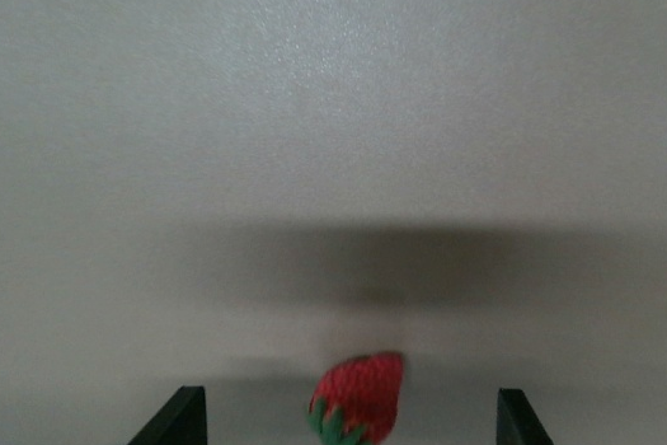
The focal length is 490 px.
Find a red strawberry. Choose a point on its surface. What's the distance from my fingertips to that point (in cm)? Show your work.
Where the fingertips would meet: at (352, 399), depth: about 16.4 cm
Red strawberry: at (352, 404), depth: about 16.9 cm
Ahead = object depth - fingertip depth = 16.9 - 16.4 = 0.5 cm
Right of the fingertips: about 0.0 cm
Down from the fingertips: about 0.4 cm
Total distance = sqrt(ahead^2 + right^2 + down^2) = sqrt(0.5^2 + 0.0^2 + 0.4^2) = 0.6 cm
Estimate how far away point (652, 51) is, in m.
0.171
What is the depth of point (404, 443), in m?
0.192
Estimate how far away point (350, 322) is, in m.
0.184
